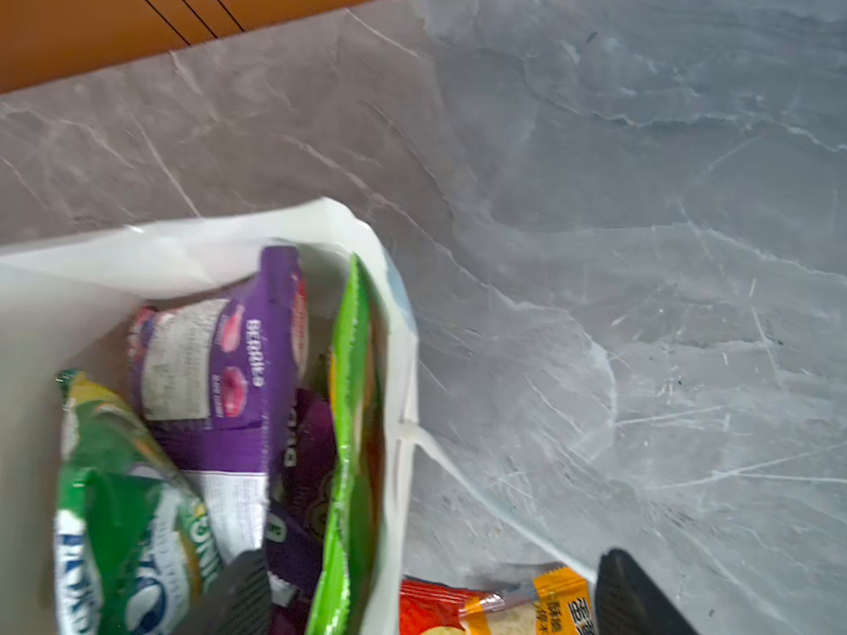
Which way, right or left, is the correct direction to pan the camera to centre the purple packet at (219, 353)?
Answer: Left
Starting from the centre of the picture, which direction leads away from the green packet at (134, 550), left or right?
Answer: Right
